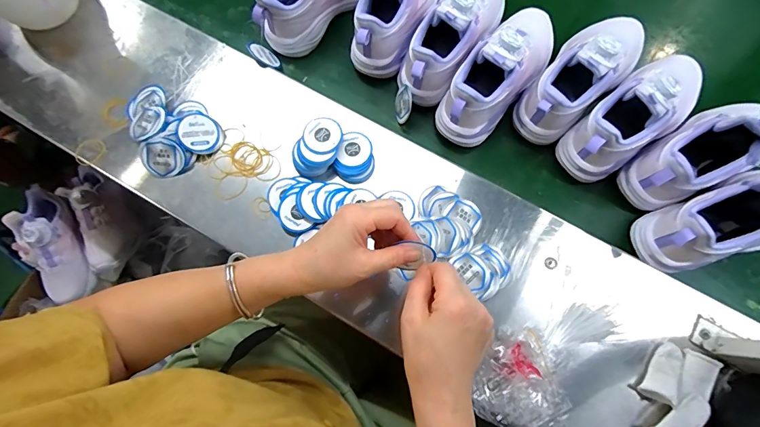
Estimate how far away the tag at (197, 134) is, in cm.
50.1
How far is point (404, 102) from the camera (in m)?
0.534
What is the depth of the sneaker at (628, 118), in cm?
49.1
